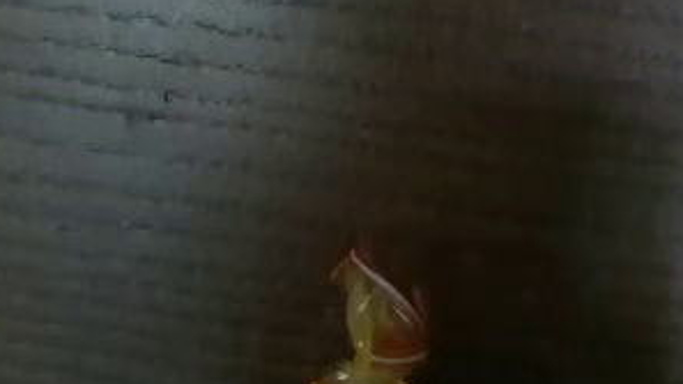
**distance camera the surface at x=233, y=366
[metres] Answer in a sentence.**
The surface at x=233, y=366 has a depth from the camera of 0.094m.

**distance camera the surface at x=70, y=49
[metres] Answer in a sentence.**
The surface at x=70, y=49 has a depth from the camera of 0.087m.

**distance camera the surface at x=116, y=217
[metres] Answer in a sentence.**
The surface at x=116, y=217 has a depth from the camera of 0.091m.

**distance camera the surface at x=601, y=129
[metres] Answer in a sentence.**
The surface at x=601, y=129 has a depth from the camera of 0.084m.

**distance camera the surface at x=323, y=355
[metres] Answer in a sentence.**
The surface at x=323, y=355 has a depth from the camera of 0.092m.

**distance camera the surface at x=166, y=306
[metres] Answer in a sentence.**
The surface at x=166, y=306 has a depth from the camera of 0.093m.

